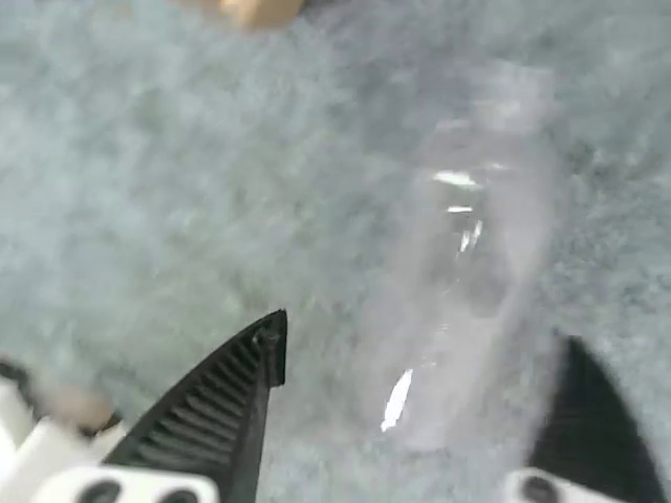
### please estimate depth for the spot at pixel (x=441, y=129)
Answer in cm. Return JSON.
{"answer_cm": 13.9}

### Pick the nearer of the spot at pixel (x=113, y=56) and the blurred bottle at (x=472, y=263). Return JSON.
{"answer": "spot at pixel (x=113, y=56)"}

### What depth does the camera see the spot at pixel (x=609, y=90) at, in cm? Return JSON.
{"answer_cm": 13.2}

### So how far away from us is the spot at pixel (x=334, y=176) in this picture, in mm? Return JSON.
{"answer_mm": 148}

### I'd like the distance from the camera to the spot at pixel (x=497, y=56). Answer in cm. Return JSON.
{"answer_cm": 13.0}

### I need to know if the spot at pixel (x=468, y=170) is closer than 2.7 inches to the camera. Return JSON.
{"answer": false}

